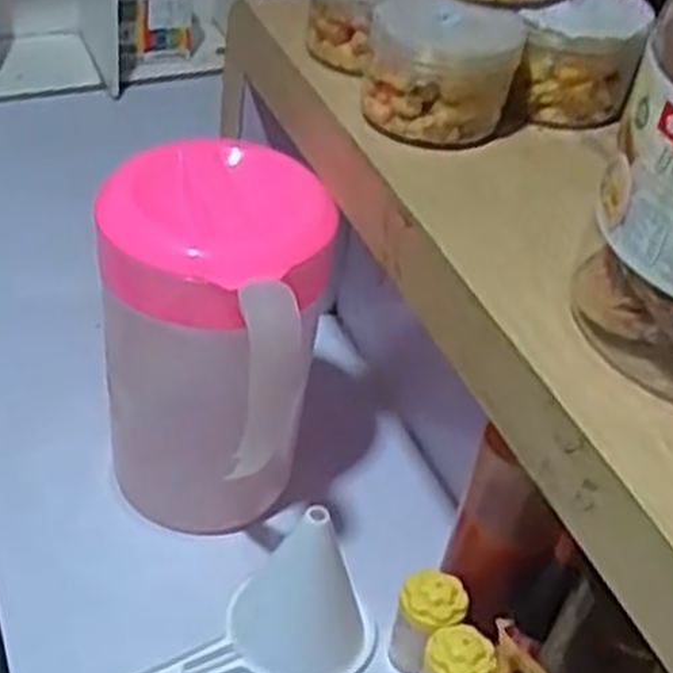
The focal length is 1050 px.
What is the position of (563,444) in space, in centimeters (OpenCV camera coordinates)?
(10.3, 5.1, 49.4)

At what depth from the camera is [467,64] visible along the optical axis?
0.646m

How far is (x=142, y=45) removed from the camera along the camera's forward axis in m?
1.348

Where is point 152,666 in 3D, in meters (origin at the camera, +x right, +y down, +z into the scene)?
(-0.123, 0.223, 0.680)

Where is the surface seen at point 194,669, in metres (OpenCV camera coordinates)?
(-0.095, 0.226, 0.686)

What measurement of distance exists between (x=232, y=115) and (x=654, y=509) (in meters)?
0.568

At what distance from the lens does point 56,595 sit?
2.488 ft

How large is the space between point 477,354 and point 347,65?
0.870 feet

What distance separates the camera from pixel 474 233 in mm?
600

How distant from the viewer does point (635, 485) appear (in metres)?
0.462

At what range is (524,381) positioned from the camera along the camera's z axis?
20.47 inches

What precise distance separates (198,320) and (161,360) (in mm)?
180

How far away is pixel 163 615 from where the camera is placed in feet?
2.357

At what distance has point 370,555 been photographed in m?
0.781

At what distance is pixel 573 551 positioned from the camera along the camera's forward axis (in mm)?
620

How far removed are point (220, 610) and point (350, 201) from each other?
0.954ft

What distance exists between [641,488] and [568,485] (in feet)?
0.143
